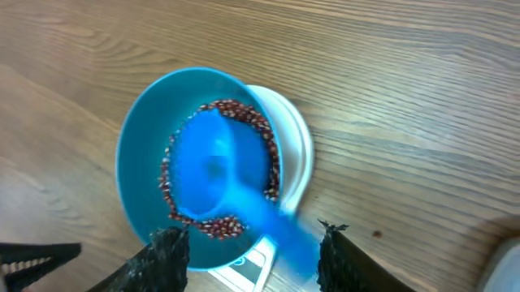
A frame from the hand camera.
What left-right shift would put the TCP in line with the beans at pixel column 236, row 109? Give it in centimetres. Digits only. Count right as positive.
-2.2
What is the depth gap between the gripper fingertips and the beans at pixel column 236, row 109, along the approach direction only? Give it in centimetres. Digits only.
17.5
